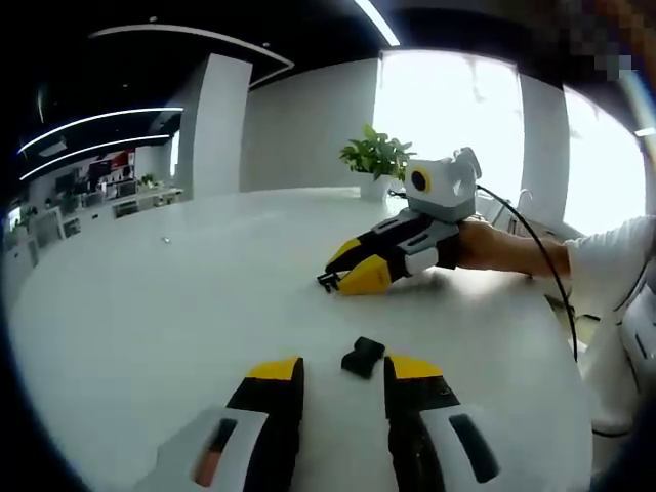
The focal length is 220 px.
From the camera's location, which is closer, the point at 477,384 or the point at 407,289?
the point at 477,384

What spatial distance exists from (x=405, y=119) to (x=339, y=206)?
2037 mm

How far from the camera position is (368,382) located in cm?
11.7

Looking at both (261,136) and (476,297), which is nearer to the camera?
(476,297)

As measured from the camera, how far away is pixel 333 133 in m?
2.427

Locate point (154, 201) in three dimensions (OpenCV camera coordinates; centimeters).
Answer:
(-230.9, -71.0, 193.8)

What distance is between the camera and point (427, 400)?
67 millimetres

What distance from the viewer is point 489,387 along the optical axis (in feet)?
0.338

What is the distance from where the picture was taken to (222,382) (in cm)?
10.2

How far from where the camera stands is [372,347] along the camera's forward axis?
136 millimetres

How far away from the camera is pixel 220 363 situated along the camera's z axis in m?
0.116

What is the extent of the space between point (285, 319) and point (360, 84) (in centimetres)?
288.5

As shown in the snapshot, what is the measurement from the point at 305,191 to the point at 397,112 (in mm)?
1808

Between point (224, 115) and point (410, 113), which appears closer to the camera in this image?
point (410, 113)

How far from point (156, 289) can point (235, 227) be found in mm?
253

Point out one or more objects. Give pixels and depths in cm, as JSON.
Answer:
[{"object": "white table", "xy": [154, 308], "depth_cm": 14.8}, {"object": "potted plant", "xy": [377, 156], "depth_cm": 88.5}]

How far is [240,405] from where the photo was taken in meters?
0.063

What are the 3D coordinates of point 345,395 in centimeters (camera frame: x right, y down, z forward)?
(0.5, 8.0, 10.8)
